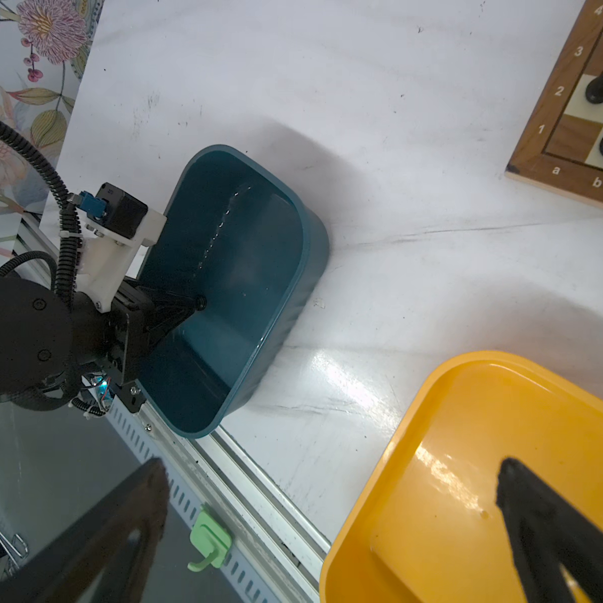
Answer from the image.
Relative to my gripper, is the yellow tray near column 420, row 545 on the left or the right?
right
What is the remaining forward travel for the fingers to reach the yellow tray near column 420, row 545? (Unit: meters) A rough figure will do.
approximately 0.10 meters
